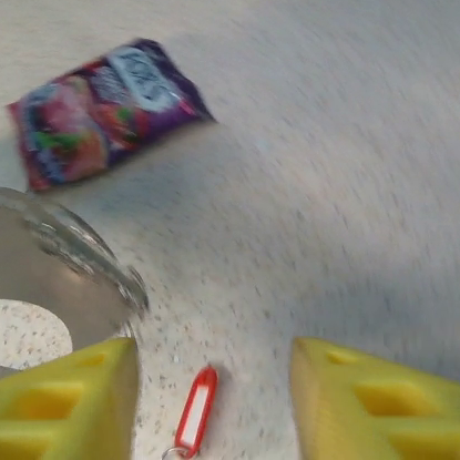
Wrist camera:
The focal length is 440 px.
| the purple sweet packet @ x=106, y=110 length estimate (cm) | 15.6 |
| greater camera distance (the purple sweet packet @ x=106, y=110, the red tag @ x=200, y=401) | purple sweet packet |
